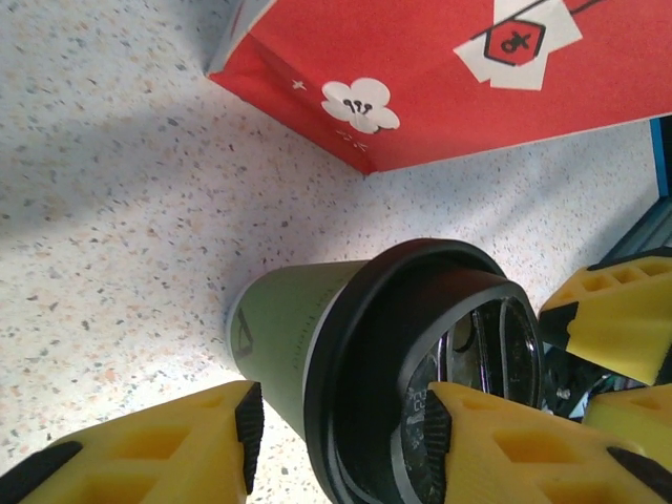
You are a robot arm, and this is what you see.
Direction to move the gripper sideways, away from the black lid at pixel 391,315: left.
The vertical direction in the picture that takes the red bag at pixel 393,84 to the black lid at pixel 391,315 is down.
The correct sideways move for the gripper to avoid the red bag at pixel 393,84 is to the left.
